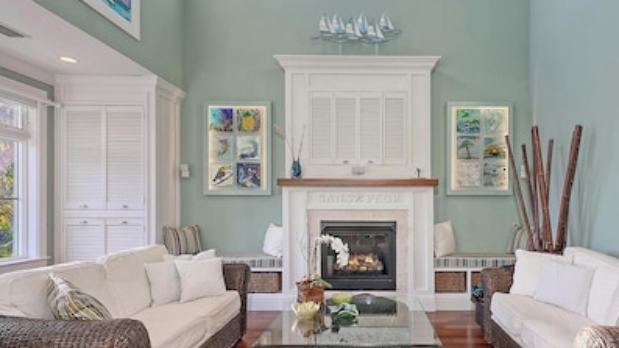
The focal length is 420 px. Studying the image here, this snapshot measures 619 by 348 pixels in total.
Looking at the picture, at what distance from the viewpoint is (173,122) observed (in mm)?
5257

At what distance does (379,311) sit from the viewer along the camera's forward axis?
2.88 meters

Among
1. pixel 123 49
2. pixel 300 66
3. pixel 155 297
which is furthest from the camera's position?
pixel 300 66

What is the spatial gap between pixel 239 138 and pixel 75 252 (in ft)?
7.01

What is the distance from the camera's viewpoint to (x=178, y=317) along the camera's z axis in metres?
2.82

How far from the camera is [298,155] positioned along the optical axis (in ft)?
16.5

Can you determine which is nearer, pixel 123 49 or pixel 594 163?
pixel 594 163

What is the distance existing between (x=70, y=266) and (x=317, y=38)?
3696 millimetres

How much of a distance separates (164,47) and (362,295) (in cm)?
348

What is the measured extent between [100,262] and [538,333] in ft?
9.29

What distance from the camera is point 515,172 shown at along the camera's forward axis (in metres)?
4.25

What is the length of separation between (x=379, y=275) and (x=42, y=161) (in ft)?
12.2

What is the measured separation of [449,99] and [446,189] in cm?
109

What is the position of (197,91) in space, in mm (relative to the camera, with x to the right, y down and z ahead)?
(-1306, -970, 5428)

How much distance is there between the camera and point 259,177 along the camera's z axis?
522 cm

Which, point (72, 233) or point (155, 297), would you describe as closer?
point (155, 297)

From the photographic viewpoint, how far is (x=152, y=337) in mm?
2404

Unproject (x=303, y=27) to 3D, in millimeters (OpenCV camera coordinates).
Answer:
(-30, -1746, 5314)

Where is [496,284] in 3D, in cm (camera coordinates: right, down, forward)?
(156, 92, 323)

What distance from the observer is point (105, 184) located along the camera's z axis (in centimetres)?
484

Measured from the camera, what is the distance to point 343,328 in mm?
2500

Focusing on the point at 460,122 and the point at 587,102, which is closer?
the point at 587,102

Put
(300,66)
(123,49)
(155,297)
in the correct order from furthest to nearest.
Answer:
(300,66) > (123,49) > (155,297)
